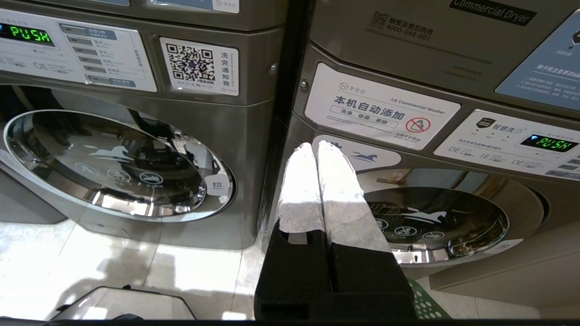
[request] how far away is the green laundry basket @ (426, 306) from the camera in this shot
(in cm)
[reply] 92.9cm from the camera.
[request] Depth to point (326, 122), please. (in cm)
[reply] Around 44.2cm.
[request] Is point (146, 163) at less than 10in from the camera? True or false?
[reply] False
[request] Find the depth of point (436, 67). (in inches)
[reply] Point (436, 67) sits about 13.1in away.
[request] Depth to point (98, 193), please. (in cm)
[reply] It's about 78.9cm away.
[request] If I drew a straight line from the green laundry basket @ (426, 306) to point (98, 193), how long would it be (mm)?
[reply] About 1030mm.
